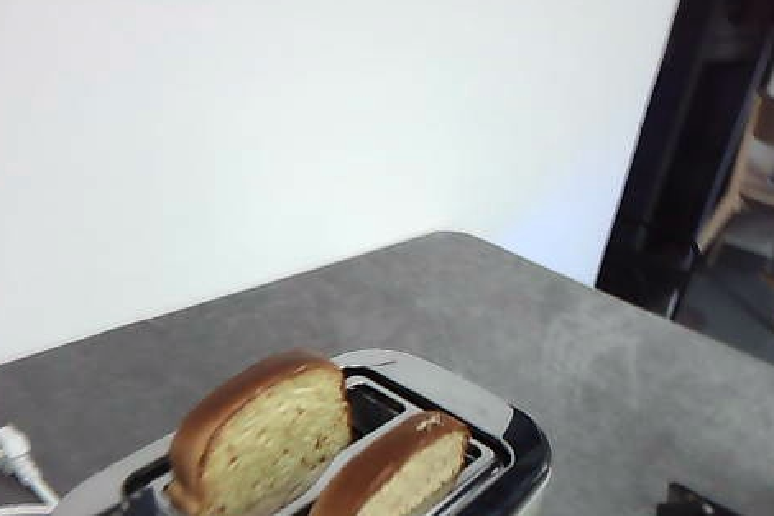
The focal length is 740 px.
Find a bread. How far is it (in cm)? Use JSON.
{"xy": [258, 437], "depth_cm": 35.5}
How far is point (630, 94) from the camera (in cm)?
141.4
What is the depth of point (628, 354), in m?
0.891
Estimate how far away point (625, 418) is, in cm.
77.1
